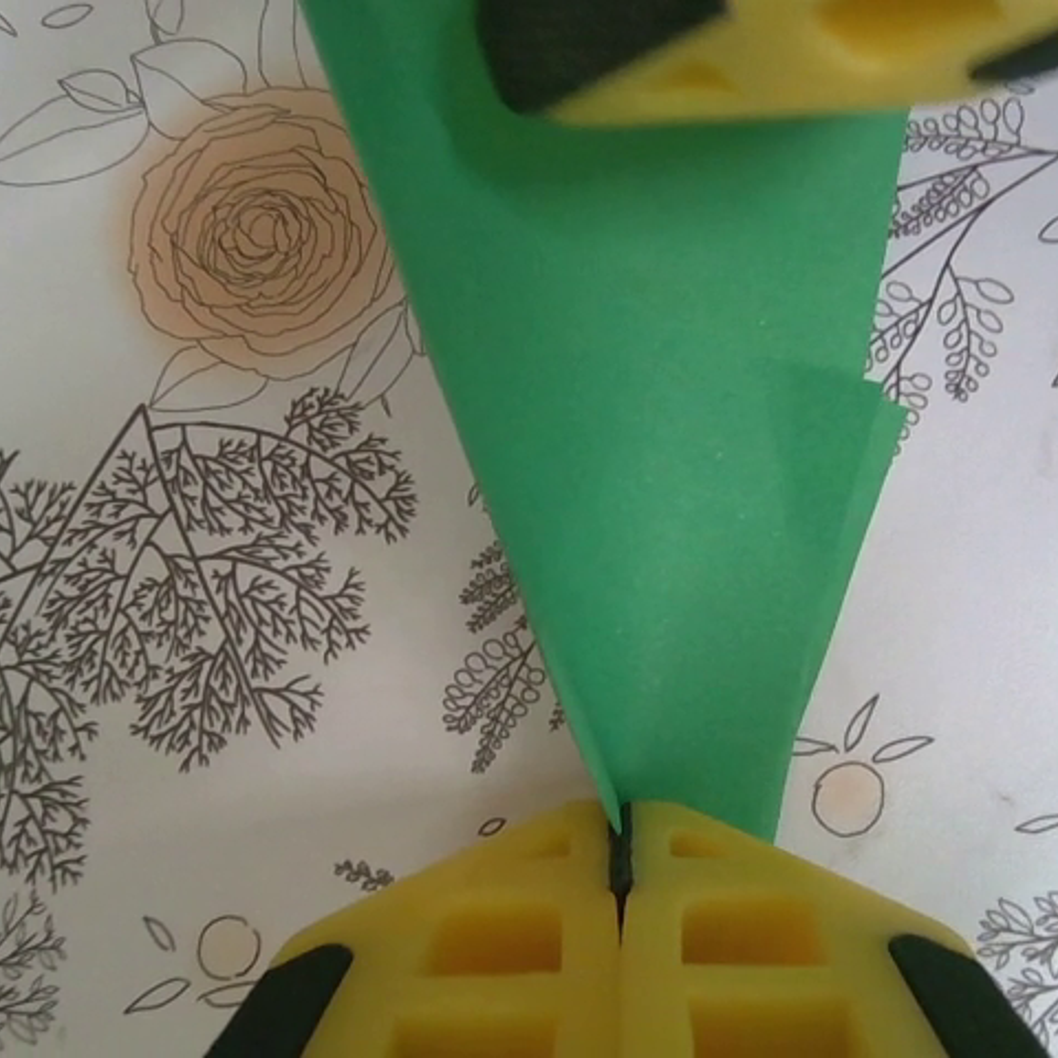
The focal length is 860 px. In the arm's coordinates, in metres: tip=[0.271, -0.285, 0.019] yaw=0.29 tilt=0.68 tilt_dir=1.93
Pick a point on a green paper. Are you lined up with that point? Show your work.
Green paper: pixel (644, 303)
Where the gripper would land if lowered vertically: (623, 839)
Error right in the image: about 0.003 m
Error up in the image: about 0.061 m
Image right, in the arm's axes = (cos(yaw), sin(yaw)) = (cos(0.29), sin(0.29)) = (0.958, 0.286)
Image up, in the arm's axes = (-sin(yaw), cos(yaw)) = (-0.286, 0.958)
Move = error right * image right + error up * image up = 0.003 * (0.958, 0.286) + 0.061 * (-0.286, 0.958) = (-0.015, 0.059) m
New position = tip + move = (0.271, -0.285) + (-0.015, 0.059) = (0.256, -0.226) m
Distance to move = sqrt((-0.015)^2 + 0.059^2) = 0.061 m
Lined up (within 0.02 m)? 0.061 >= 0.02, so no
